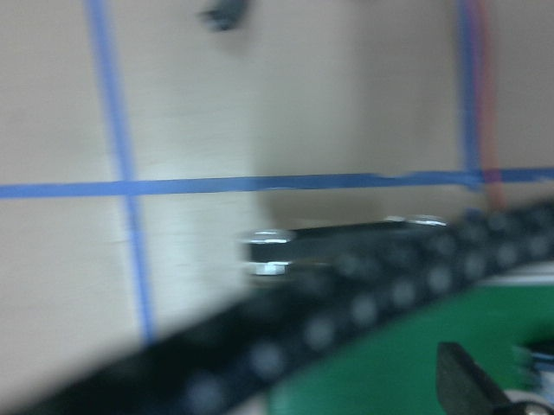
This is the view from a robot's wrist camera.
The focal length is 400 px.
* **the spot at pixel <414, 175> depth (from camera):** 27.9 cm
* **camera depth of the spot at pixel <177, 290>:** 29.6 cm
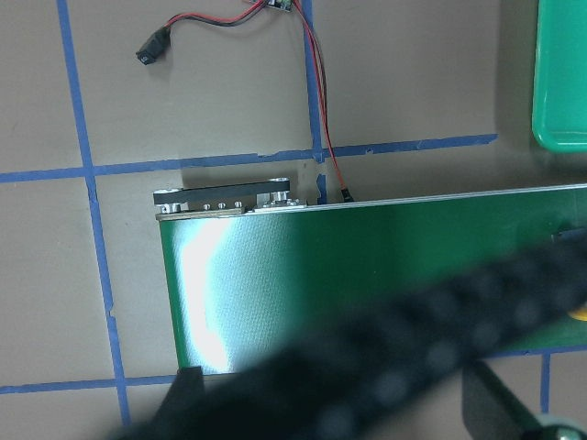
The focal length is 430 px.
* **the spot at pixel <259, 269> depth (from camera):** 38.7 cm
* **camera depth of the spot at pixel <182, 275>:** 38.7 cm
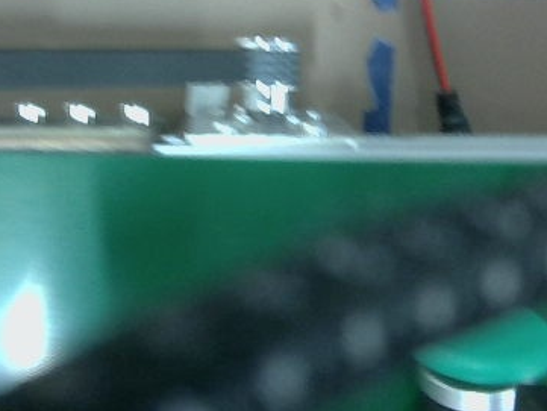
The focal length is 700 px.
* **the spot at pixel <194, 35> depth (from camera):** 24.6 cm
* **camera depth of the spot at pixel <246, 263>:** 19.7 cm
